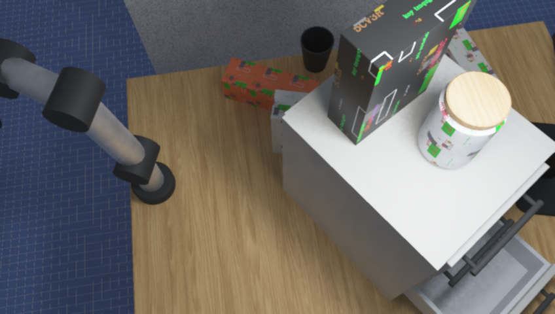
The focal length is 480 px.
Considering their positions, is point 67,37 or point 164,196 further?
point 67,37

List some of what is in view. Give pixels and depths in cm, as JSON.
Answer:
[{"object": "jar", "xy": [464, 119], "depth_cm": 59.3}, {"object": "cup", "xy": [316, 44], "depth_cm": 115.8}, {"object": "box", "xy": [260, 83], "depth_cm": 107.7}]

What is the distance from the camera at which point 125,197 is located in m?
1.699

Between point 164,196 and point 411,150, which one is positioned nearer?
point 411,150

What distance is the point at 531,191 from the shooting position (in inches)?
40.64

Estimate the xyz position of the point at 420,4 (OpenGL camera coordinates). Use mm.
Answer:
(171, 183, -578)

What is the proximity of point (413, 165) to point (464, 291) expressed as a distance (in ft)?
1.229

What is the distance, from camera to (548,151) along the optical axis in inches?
28.41

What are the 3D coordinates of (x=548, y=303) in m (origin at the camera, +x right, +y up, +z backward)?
(0.497, -0.270, -0.888)

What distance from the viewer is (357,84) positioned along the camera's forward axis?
60.5cm

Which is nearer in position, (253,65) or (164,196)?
(164,196)

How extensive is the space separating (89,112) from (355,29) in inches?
16.16

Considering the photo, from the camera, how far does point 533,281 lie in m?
0.883

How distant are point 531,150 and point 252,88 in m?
0.575

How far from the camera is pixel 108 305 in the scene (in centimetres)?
155.4

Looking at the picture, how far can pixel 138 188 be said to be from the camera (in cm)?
102.3

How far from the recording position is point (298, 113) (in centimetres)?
75.4

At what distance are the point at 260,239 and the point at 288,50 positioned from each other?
2.751ft
